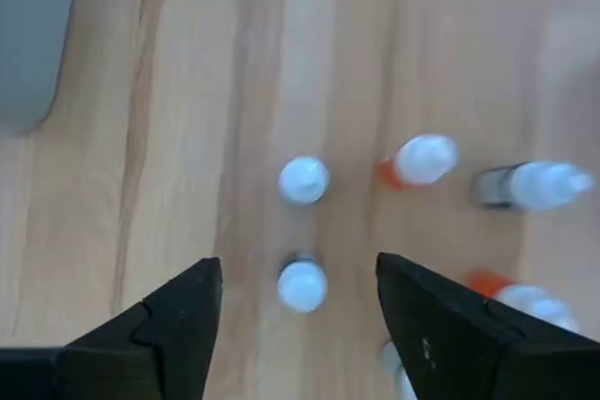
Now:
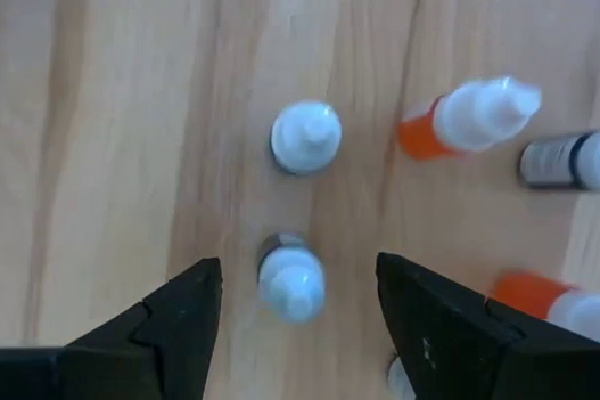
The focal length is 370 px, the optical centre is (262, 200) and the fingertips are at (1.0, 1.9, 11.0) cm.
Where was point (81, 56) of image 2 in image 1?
[147, 131]
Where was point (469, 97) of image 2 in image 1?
[413, 150]
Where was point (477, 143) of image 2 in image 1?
[425, 179]
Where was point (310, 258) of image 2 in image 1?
[316, 268]
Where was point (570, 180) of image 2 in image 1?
[509, 201]
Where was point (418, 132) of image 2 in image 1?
[387, 172]
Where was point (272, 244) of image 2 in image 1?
[290, 259]
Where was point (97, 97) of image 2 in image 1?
[158, 159]
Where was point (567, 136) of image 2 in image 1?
[506, 168]
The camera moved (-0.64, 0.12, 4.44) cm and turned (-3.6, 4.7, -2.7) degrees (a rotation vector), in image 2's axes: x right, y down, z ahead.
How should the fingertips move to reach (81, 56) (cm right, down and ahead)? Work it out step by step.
Match in image 1: (147, 131)
Lens distortion: small
Without the rotation = (147, 131) rotated by (3.6, -4.7, 2.7) degrees = (115, 98)
Shift in y = 98 - 56 = 42 px
Pixels from centre = 98 - 200 = -102 px
Depth = (focal length × move down - pixels from centre × move ahead) / shift = (370 × 0.12 - (-102) × 4.44) / 42 = (44.4 - (-452.88)) / 42 = 497.28 / 42 = 11.8 cm
Right of the camera = (x - centre x) × depth / focal length = (81 - 262) × 11.8 / 370 = -5.8 cm
Down from the camera = (y - centre y) × depth / focal length = (56 - 200) × 11.8 / 370 = -4.6 cm
Offset = (right, down, depth) - fingertips = (-5.8, -4.6, 11.8) - (1.0, 1.9, 11.0) = (-6.8, -6.5, 0.8) cm
Would closing now pinch that exact spot? no
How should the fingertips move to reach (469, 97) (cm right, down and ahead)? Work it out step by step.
Match in image 1: (413, 150)
Lens distortion: small
Without the rotation = (413, 150) rotated by (3.6, -4.7, 2.7) degrees = (383, 134)
Shift in x = 383 - 469 = -86 px
Pixels from centre = 383 - 262 = 121 px
Depth = (focal length × move right - pixels from centre × move ahead) / shift = (370 × (-0.64) - 121 × 4.44) / (-86) = (-236.8 - 537.24) / (-86) = -774.04 / (-86) = 9.0 cm
Right of the camera = (x - centre x) × depth / focal length = (469 - 262) × 9.0 / 370 = 5.0 cm
Down from the camera = (y - centre y) × depth / focal length = (97 - 200) × 9.0 / 370 = -2.5 cm
Offset = (right, down, depth) - fingertips = (5.0, -2.5, 9.0) - (1.0, 1.9, 11.0) = (4.0, -4.4, -2.0) cm
Would closing now pinch that exact spot? no
